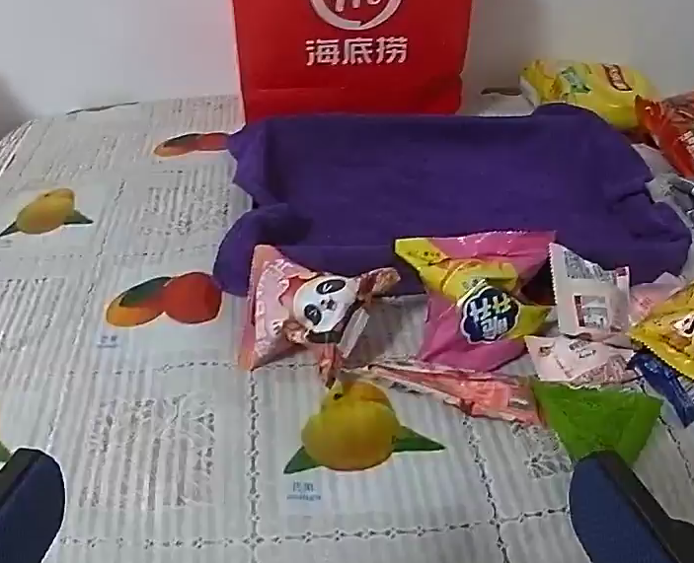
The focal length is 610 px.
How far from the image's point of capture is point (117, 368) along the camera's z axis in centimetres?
36.1

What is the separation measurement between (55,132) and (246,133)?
0.250 m

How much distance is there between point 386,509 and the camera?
0.293 meters

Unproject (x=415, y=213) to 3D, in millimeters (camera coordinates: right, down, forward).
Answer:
(55, -55, 487)

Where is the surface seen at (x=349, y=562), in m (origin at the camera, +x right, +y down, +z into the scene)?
(0.002, 0.134, 0.269)

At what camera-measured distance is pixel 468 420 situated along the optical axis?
0.339m

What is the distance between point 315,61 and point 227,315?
0.924ft

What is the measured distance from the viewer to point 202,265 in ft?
1.439

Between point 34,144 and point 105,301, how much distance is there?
0.985 feet

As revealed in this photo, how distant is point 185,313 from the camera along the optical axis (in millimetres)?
398

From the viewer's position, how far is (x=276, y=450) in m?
0.319

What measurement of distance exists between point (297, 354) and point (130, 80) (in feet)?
1.476

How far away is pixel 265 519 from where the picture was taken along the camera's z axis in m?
0.285

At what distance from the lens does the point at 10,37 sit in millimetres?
584

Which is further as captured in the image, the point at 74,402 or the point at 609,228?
the point at 609,228

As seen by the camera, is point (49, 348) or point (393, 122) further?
point (393, 122)

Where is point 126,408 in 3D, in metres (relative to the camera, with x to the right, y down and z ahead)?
(-0.130, 0.076, 0.339)

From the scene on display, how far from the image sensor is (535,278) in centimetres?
38.2

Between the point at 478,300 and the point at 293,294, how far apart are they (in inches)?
4.11

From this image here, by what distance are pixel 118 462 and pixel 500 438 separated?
21.3 centimetres

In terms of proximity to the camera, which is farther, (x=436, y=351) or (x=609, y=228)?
(x=609, y=228)

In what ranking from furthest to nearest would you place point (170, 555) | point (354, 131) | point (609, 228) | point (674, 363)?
point (354, 131), point (609, 228), point (674, 363), point (170, 555)

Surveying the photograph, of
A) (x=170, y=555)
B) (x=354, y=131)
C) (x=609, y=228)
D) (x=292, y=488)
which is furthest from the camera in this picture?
(x=354, y=131)
